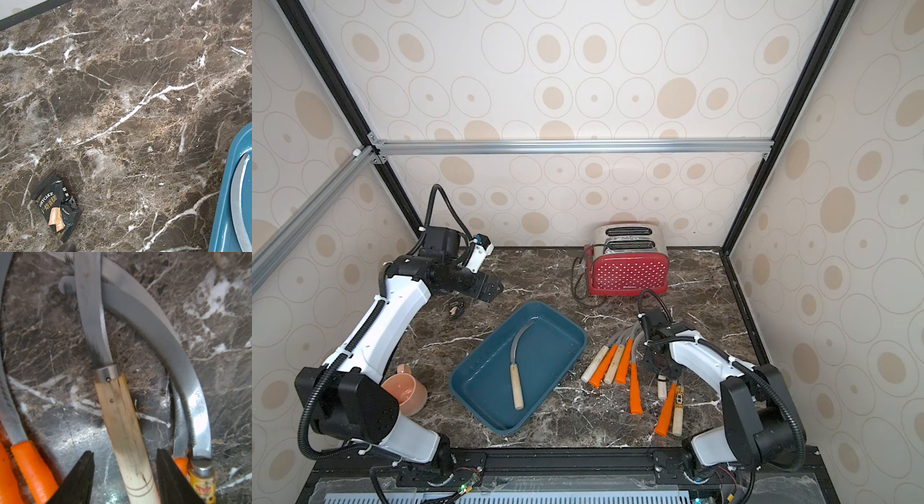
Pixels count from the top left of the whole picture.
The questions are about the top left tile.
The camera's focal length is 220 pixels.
**Measure how much further back the spot at column 36, row 96 is relative to the small crumpled black snack packet at pixel column 55, row 206.**
6.4 cm

**Measure how much further back the spot at column 50, row 58 is relative to the spot at column 244, row 123.**
10.9 cm

**Next: the spot at column 52, row 80 or the spot at column 152, row 250, which is closer to the camera?**
the spot at column 152, row 250

